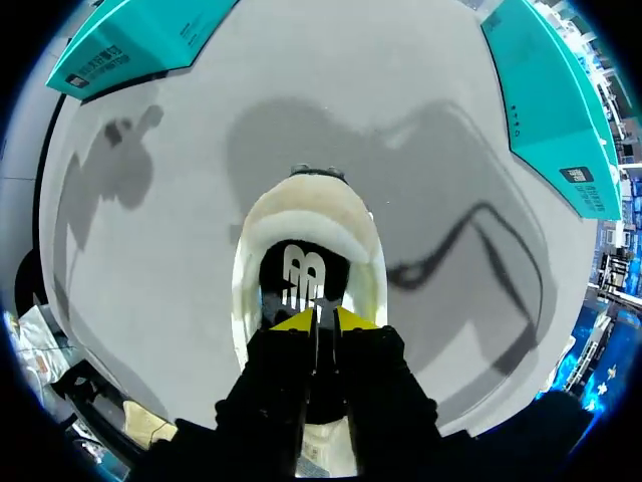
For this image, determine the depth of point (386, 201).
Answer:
That's 18.1 centimeters.
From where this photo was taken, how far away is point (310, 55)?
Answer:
It's 16.6 centimeters away.
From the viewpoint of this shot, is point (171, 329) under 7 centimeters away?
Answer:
No
